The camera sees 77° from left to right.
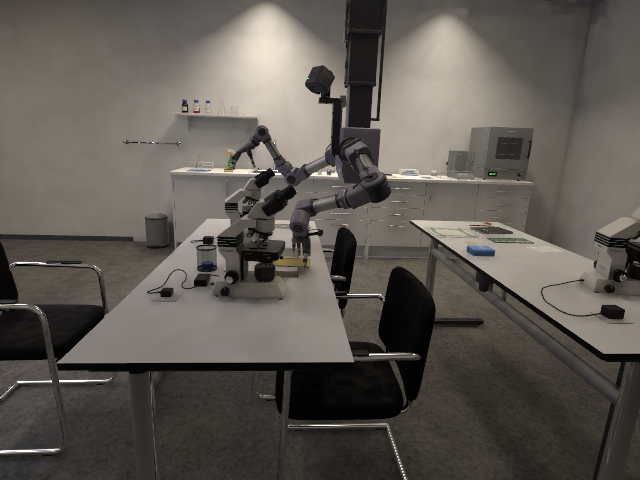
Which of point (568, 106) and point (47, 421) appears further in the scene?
point (568, 106)

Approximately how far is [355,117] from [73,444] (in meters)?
1.882

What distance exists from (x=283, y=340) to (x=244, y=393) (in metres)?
1.124

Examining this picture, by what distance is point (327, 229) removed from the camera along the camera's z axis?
441.4 centimetres

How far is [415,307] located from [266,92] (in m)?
3.857

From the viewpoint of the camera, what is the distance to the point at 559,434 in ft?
6.110

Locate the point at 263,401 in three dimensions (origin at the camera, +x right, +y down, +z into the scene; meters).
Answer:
(-0.283, 0.810, 2.015)

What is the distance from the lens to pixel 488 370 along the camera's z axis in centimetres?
237.1

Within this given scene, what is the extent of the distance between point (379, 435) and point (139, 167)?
4.097 meters

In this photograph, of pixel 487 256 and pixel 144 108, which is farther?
pixel 144 108

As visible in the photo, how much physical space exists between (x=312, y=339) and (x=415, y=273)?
3.122m

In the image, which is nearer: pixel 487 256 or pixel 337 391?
pixel 337 391

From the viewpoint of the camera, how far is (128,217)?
15.774 ft

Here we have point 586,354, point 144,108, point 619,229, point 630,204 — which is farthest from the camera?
point 144,108

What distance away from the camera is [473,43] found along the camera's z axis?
4.597 metres

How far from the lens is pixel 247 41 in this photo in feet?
14.533

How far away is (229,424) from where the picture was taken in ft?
6.054

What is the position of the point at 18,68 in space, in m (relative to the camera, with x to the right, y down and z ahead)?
(-3.254, -1.851, 4.339)

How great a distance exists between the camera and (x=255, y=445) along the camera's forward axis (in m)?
1.726

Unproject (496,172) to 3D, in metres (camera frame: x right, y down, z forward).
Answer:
(1.965, -0.751, 4.475)

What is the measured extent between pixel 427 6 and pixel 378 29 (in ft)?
10.818

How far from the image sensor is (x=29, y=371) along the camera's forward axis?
218.9 cm

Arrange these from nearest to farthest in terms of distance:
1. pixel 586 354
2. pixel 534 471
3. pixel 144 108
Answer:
pixel 534 471, pixel 586 354, pixel 144 108
